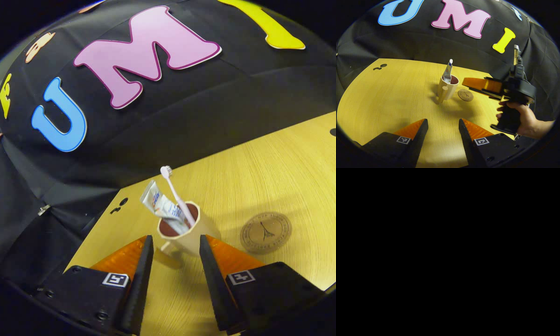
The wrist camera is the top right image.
How far into the scene is the dark emblem near (383,65), counting from the camera in cm? Reply in plain English. The distance from the camera to the dark emblem near (383,65) is 41.0 centimetres.
Report the depth value at the cup near (449,86). In cm, please. Reply in plain English. The distance between the camera and the cup near (449,86) comes out to 30.2 centimetres.
Can you tell me whether the spot at (450,82) or the spot at (446,87) is closer to the camera? Reply in plain English. Of the spot at (446,87) and the spot at (450,82), the one nearer the lens is the spot at (446,87).
For the spot at (457,29) and the light wooden worktop near (385,97), whose distance to the camera is larger? Reply in plain English. In this photo, of the spot at (457,29) and the light wooden worktop near (385,97), the more distant one is the spot at (457,29).
Depth to the spot at (420,55), please. In cm, please. Reply in plain English. The scene depth at the spot at (420,55) is 53.1 centimetres.
What's the camera depth reading for the spot at (424,33) in cm? Reply in plain English. The spot at (424,33) has a depth from the camera of 38.9 centimetres.
